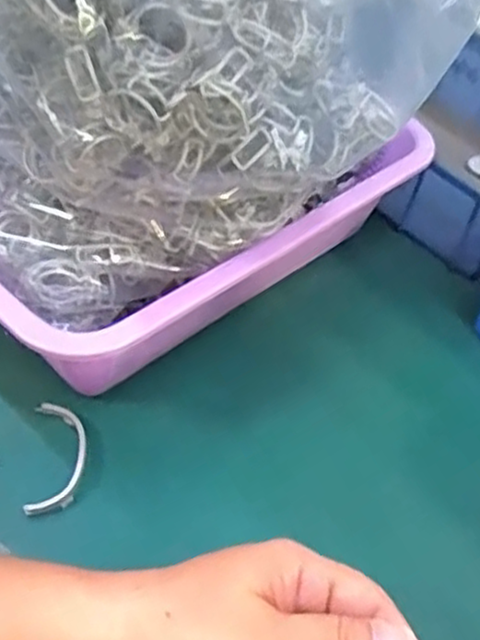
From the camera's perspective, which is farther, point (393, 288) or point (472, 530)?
point (393, 288)

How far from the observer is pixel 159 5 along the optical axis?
0.285m

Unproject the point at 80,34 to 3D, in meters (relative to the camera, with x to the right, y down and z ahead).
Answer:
(-0.060, -0.106, 0.283)

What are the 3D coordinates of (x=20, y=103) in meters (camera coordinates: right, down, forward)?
(-0.103, -0.101, 0.351)

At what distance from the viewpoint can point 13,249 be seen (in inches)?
14.76

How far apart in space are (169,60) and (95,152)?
2.24 inches

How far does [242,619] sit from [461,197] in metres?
0.343

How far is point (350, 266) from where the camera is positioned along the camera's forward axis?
504mm

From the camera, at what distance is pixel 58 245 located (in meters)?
0.370

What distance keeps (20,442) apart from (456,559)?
23.5 cm

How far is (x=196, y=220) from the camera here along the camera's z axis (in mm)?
360

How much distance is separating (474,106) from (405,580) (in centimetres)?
42.0

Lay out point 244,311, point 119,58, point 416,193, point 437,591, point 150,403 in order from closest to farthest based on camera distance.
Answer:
point 119,58 → point 437,591 → point 150,403 → point 244,311 → point 416,193

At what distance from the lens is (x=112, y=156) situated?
1.101 ft

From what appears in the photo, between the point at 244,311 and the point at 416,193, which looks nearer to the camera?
the point at 244,311

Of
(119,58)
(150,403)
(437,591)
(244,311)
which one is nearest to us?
(119,58)

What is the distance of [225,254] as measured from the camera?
38.0 cm

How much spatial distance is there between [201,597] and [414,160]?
0.313m

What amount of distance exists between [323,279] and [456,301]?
9.2 centimetres

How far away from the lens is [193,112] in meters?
0.302

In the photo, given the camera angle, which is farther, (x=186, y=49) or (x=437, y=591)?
(x=437, y=591)

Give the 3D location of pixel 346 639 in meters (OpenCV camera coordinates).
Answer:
(0.037, 0.111, 0.243)

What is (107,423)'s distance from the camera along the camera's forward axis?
1.287ft
